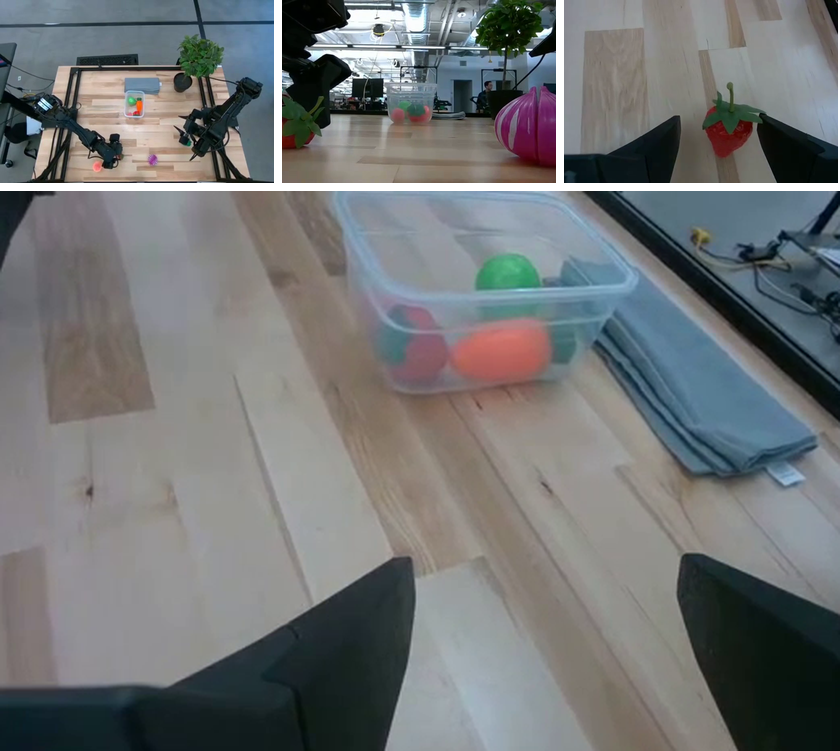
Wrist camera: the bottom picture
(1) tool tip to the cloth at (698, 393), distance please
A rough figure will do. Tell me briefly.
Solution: Distance from the fingertips to the cloth at (698, 393): 33 centimeters.
